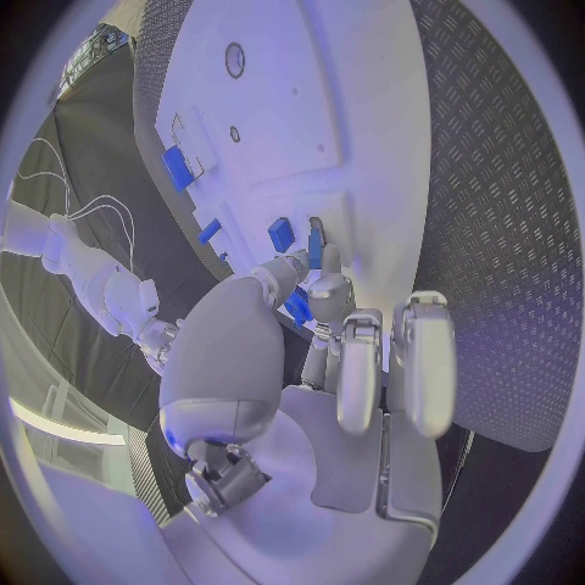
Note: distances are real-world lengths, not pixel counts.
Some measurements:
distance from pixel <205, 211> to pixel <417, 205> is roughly 0.288 metres
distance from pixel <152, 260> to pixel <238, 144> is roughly 1.082 metres
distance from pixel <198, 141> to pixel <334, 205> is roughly 0.166 metres
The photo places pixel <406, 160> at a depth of 0.062 metres.
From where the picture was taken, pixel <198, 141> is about 0.136 metres away.
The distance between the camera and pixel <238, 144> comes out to 0.115 metres.
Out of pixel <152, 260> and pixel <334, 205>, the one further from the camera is pixel <152, 260>.
